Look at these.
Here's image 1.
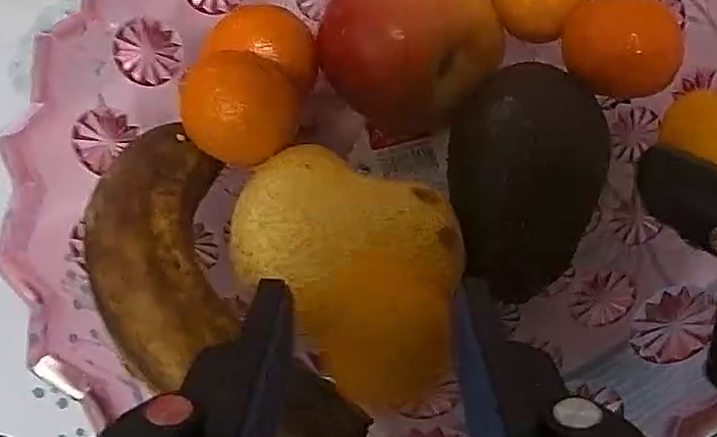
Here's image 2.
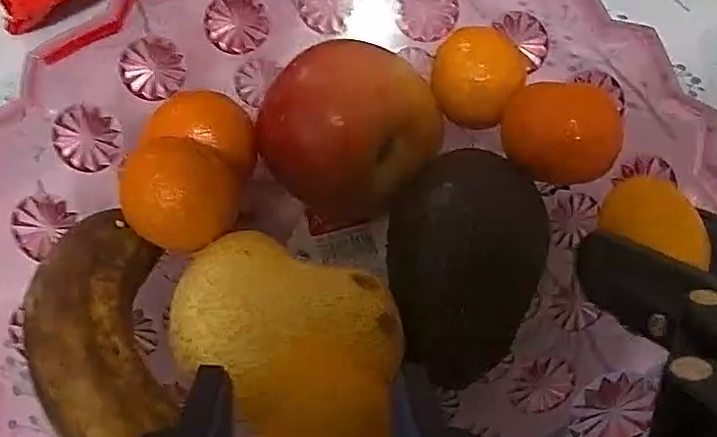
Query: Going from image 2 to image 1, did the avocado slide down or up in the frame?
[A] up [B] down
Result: A
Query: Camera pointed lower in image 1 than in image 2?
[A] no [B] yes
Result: B
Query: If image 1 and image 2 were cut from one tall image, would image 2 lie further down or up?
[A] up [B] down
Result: A
